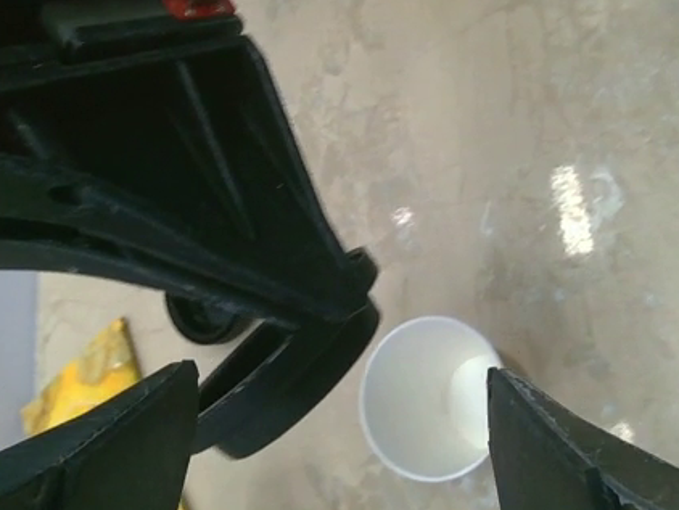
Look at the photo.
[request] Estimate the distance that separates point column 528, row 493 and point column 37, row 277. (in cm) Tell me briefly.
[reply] Between point column 528, row 493 and point column 37, row 277, the distance is 74.1 cm.
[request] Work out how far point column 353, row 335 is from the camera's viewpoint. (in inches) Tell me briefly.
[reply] The range from the camera to point column 353, row 335 is 7.0 in.
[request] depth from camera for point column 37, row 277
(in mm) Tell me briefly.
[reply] Point column 37, row 277 has a depth from the camera of 743 mm.
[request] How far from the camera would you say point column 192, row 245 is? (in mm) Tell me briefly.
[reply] In this image, the depth of point column 192, row 245 is roughly 152 mm.
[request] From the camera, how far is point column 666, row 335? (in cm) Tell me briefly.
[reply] Seen from the camera, point column 666, row 335 lies at a depth of 35.4 cm.
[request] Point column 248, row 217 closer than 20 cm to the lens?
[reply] Yep.
